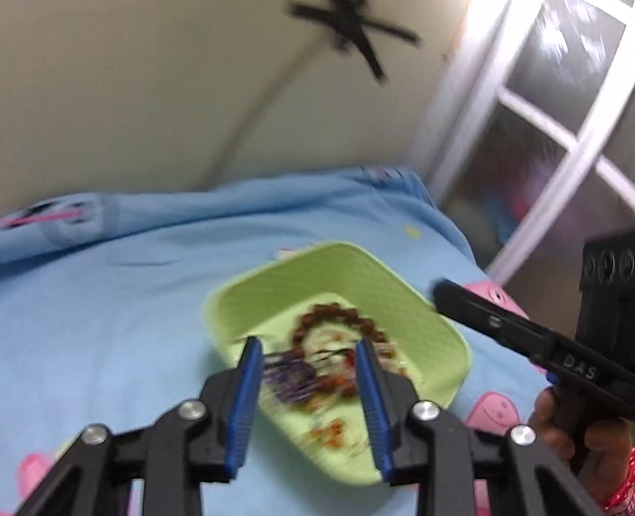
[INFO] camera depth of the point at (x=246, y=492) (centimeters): 17.5
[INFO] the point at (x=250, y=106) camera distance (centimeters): 33.3
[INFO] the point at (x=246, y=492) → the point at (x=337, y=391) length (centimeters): 10.3
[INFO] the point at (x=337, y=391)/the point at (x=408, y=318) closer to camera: point at (x=337, y=391)
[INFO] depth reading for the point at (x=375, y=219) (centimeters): 47.1
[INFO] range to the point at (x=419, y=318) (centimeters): 29.0
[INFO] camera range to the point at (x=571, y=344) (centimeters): 11.9
